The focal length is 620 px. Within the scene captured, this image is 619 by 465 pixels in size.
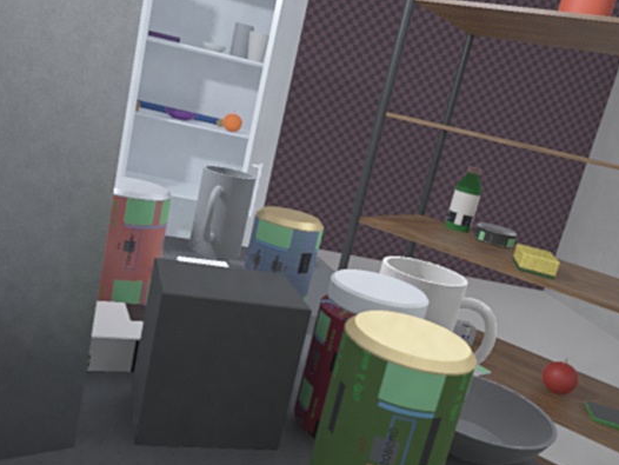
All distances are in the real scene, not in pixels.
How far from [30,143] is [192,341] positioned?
14.2 centimetres

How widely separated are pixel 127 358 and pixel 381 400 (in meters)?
0.237

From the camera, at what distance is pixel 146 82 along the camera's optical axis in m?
2.212

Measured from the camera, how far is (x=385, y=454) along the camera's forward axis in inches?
11.22

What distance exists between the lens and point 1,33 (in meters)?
0.269

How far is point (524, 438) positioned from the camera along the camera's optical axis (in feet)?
1.535

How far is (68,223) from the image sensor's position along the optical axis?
0.312 m

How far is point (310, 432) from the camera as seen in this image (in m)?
0.419

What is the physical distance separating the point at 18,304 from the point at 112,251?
23.7cm

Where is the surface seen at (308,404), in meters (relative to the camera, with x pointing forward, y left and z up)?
(0.420, 0.000, -0.117)

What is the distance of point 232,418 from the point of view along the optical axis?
0.382 metres

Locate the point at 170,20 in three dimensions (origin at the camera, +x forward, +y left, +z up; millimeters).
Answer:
(2175, 486, 736)

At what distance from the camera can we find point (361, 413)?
28.7 centimetres

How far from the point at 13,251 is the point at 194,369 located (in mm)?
124

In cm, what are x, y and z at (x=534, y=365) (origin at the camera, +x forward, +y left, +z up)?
(132.2, -47.8, -28.3)

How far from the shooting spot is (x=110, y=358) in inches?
17.49

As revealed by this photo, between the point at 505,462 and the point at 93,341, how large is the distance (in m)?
0.297
